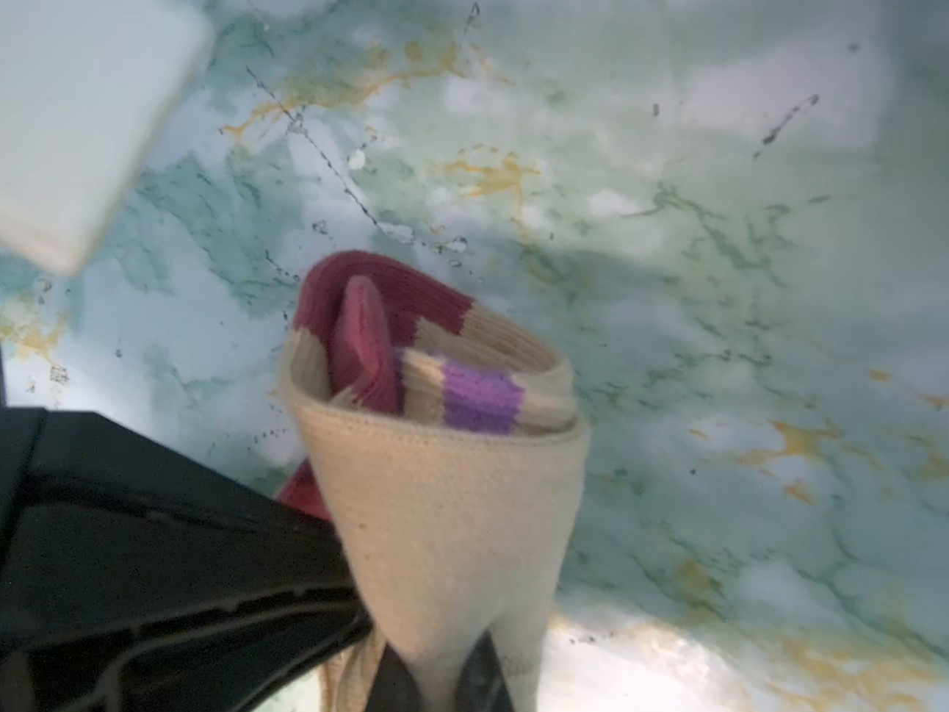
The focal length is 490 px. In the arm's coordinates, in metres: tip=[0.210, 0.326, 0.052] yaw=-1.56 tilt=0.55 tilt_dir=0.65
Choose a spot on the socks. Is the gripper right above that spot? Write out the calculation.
Socks: at (433, 476)
Spot straight below the gripper: (471, 564)
Error right in the picture ≈ 0.008 m (measured in the arm's xy plane; from this camera angle, the point appears left of the landing spot)
Error up in the picture ≈ 0.036 m
Picture right, in the arm's axes = (cos(yaw), sin(yaw)) = (cos(-1.56), sin(-1.56)) = (0.011, -1.000)
Picture up, in the arm's axes = (-sin(yaw), cos(yaw)) = (1.000, 0.011)
Move = error right * picture right + error up * picture up = 0.008 * (0.011, -1.000) + 0.036 * (1.000, 0.011) = (0.036, -0.008) m
New position = tip + move = (0.210, 0.326) + (0.036, -0.008) = (0.246, 0.318) m
Length of the move = sqrt(0.036^2 + (-0.008)^2) = 0.037 m
Lined up (within 0.02 m)? 0.037 >= 0.02, so no
